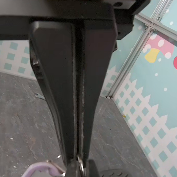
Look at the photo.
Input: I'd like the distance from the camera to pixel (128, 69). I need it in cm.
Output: 94.0
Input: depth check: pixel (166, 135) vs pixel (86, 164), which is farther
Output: pixel (166, 135)
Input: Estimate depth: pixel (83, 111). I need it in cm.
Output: 10.0
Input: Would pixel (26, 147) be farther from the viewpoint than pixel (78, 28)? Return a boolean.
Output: true
